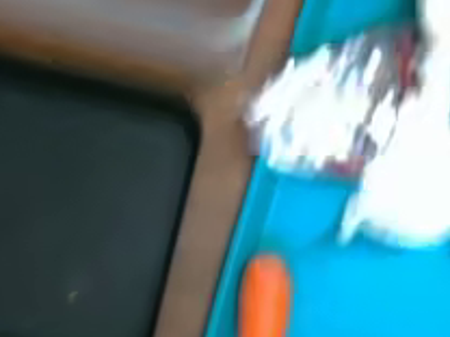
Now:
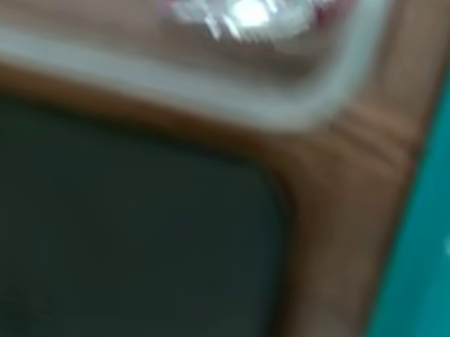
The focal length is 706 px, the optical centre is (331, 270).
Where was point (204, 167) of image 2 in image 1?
[140, 121]
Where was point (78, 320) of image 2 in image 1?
[45, 221]
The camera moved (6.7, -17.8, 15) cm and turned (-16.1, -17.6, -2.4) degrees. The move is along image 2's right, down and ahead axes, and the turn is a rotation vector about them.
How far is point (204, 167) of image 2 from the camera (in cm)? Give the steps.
In image 1: (140, 121)
Lens distortion: small
With the camera's turn undone = (140, 121) rotated by (16.1, 17.6, 2.4) degrees = (366, -101)
Shift in y = -101 - 167 = -268 px
Pixels from centre = -101 - 270 = -371 px
Depth = (focal length · move down - pixels from centre · move ahead) / shift = (706 · (-17.8) - (-371) · 15) / (-268) = (-12566.8 - (-5565)) / (-268) = -7001.8 / (-268) = 26.1 cm
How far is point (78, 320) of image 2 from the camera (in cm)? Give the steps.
In image 1: (45, 221)
Lens distortion: small
With the camera's turn undone = (45, 221) rotated by (16.1, 17.6, 2.4) degrees = (274, 14)
Shift in y = 14 - 320 = -306 px
Pixels from centre = 14 - 270 = -256 px
Depth = (focal length · move down - pixels from centre · move ahead) / shift = (706 · (-17.8) - (-256) · 15) / (-306) = (-12566.8 - (-3840)) / (-306) = -8726.8 / (-306) = 28.5 cm
